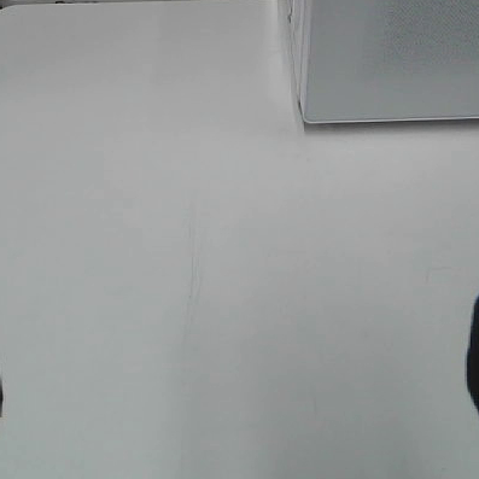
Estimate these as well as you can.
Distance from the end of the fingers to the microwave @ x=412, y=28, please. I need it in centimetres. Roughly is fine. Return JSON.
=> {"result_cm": 39}
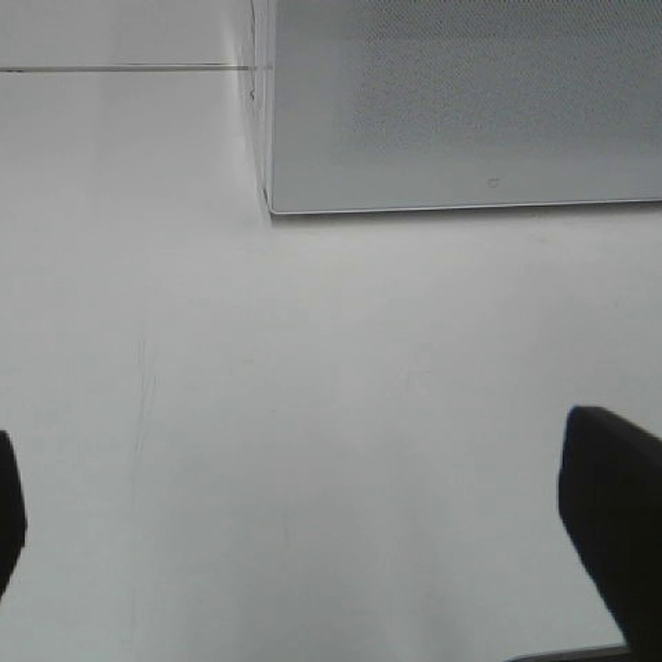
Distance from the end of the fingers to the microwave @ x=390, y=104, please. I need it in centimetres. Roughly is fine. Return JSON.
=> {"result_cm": 39}
